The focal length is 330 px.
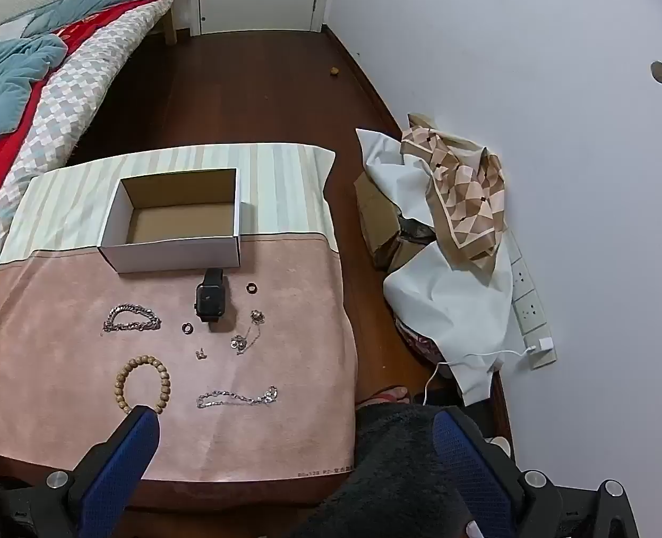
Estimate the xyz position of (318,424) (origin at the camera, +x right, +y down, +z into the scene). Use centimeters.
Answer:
(-1.2, 17.8, 34.6)

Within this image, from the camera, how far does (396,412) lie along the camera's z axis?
0.373 meters

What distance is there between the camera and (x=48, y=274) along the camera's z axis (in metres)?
0.358

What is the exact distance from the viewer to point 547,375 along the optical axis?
645mm

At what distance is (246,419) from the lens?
0.332m

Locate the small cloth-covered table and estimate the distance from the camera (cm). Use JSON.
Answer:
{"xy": [49, 321], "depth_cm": 32.9}

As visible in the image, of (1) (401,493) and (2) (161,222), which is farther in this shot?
(2) (161,222)

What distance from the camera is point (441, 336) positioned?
718 mm

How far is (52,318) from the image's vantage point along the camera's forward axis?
332mm

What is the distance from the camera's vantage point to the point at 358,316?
36.06 inches

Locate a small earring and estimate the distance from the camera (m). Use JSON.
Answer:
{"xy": [201, 353], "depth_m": 0.355}

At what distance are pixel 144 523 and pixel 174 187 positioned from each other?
775 mm

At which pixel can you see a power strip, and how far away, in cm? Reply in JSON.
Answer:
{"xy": [532, 310], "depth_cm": 70.3}

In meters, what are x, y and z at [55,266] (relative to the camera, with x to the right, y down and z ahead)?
(-0.414, -0.020, 0.368)

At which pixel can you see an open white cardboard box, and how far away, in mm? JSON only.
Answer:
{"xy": [177, 257], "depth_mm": 379}

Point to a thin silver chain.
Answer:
[238, 398]

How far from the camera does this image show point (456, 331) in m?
0.724

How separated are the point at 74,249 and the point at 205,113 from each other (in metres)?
1.115

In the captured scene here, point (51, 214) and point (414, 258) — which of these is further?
point (414, 258)

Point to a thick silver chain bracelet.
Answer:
(131, 318)

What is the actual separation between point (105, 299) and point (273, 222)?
0.264 metres

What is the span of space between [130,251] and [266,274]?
0.591 ft

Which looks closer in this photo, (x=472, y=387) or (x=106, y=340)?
(x=106, y=340)
